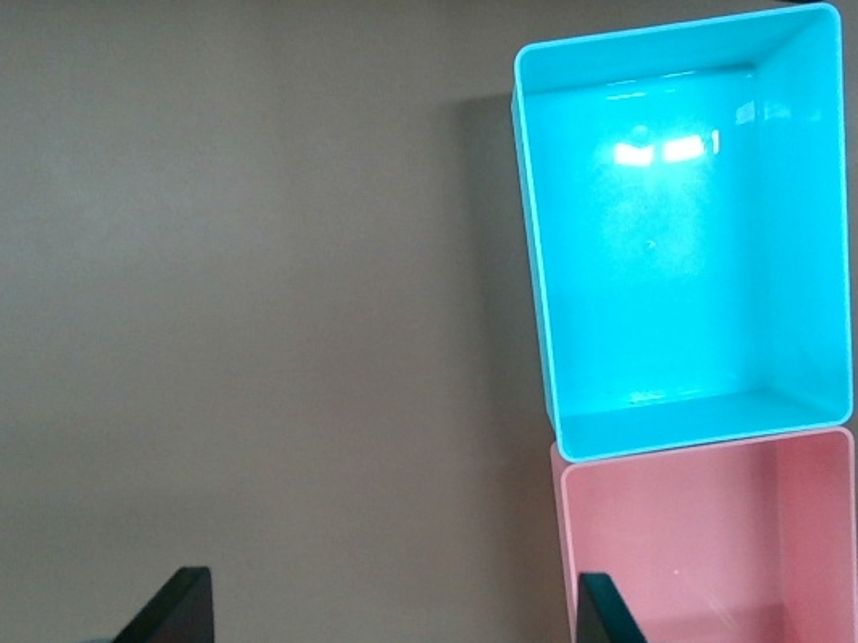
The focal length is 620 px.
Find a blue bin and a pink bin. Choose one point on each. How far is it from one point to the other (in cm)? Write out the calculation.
Blue bin: pixel (682, 147), depth ~ 56.3 cm
Pink bin: pixel (723, 542), depth ~ 62.2 cm
Offset in the image plane ~ 38.3 cm
Depth offset = 62.2 - 56.3 = 5.9 cm
Distance = sqrt(offset in the image plane**2 + depth offset**2) = sqrt(38.3**2 + 5.9**2) = 38.8 cm
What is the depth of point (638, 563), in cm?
62.4
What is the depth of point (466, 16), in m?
0.54
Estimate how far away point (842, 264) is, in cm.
48.0
